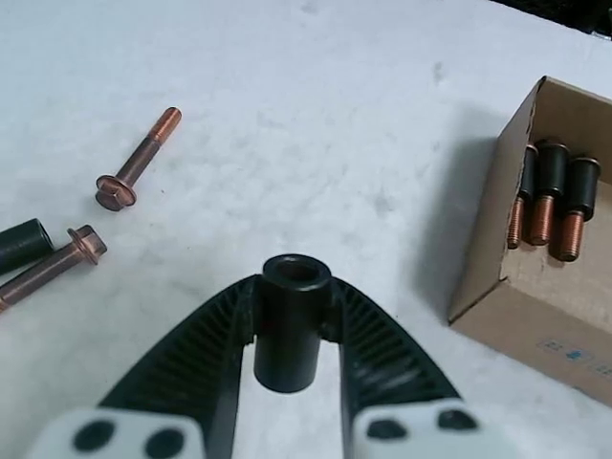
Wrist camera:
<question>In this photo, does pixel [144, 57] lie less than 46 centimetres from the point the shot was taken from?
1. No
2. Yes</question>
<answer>2. Yes</answer>
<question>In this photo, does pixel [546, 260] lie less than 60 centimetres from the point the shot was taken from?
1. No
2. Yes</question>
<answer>2. Yes</answer>
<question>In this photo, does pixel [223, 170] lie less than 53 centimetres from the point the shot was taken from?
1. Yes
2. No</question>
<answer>1. Yes</answer>
